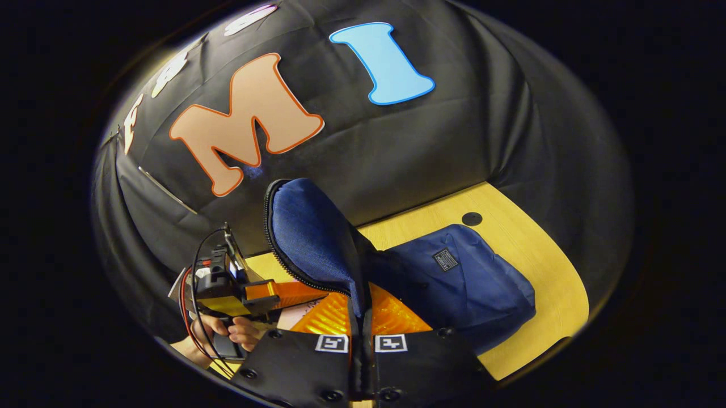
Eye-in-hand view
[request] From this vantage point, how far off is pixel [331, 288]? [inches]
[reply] 4.3 inches
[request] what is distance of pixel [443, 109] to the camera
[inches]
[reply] 12.3 inches
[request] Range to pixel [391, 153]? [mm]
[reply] 387 millimeters
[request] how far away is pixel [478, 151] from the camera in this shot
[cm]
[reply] 37.6 centimeters
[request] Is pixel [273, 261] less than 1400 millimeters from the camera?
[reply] yep
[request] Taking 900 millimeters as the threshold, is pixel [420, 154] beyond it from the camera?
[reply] nope
